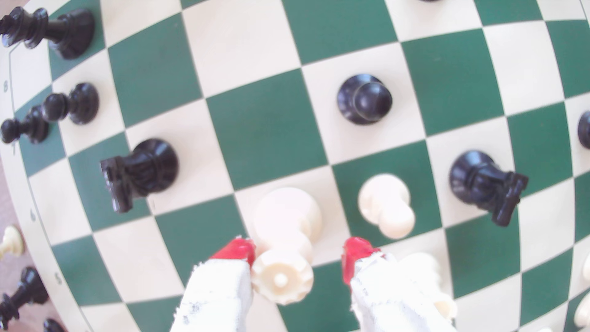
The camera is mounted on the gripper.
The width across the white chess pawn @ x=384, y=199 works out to 0.7 inches.
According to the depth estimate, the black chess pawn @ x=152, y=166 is 4.9 inches from the camera.
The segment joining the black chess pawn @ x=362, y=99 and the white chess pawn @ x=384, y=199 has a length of 1.5 inches.
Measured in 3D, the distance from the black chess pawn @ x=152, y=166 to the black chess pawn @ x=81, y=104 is 1.8 inches.
